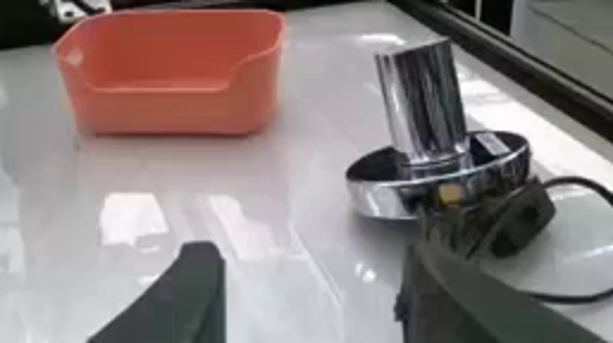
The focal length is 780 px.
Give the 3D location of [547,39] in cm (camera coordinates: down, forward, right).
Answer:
(-53.6, 321.4, 96.5)

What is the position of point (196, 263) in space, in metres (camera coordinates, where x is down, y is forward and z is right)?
(0.012, 0.097, -0.014)

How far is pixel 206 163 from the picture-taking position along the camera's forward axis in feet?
1.647

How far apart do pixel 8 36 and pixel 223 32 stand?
0.830ft

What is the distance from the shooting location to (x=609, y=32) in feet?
10.639

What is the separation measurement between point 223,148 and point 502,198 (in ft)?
0.654

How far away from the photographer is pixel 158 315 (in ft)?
0.263

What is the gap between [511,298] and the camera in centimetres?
8.8

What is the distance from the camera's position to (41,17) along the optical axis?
71.4 centimetres

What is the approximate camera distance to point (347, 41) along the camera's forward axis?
70.1 cm

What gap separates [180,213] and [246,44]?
0.180 meters

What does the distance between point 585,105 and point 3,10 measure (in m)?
0.502

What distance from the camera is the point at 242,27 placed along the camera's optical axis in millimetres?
574

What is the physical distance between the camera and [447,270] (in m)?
0.096

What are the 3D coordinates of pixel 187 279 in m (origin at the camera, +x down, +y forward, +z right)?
(0.013, 0.091, -0.014)

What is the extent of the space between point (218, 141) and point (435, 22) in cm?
28.2

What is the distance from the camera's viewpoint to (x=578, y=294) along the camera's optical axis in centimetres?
37.6
